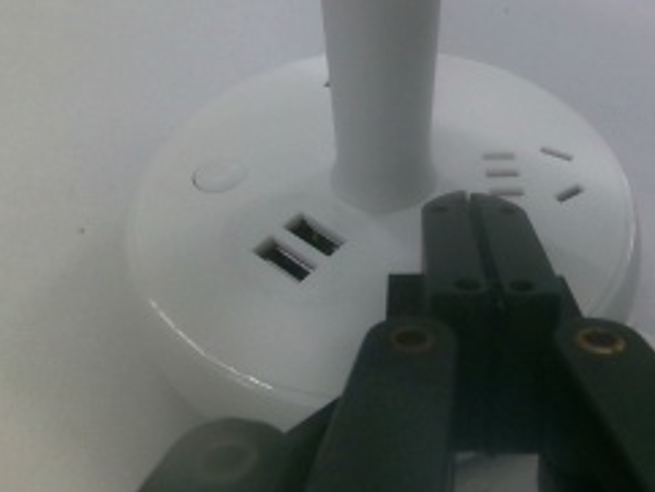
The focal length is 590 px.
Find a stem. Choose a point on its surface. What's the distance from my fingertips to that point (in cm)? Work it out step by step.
Where the fingertips would meet: pixel (461, 246), depth ≈ 11.2 cm
Stem: pixel (381, 36), depth ≈ 10.0 cm
Forward = object depth - fingertip depth = 10.0 - 11.2 = -1.2 cm
Right of the fingertips ≈ -1.4 cm
Down from the fingertips ≈ -3.6 cm
Total distance = sqrt(forward^2 + right^2 + down^2) = sqrt((-1.2)^2 + (-1.4)^2 + (-3.6)^2) = 4.0 cm
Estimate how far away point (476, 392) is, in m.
0.079
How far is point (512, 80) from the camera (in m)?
0.164
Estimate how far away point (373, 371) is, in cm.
6.5
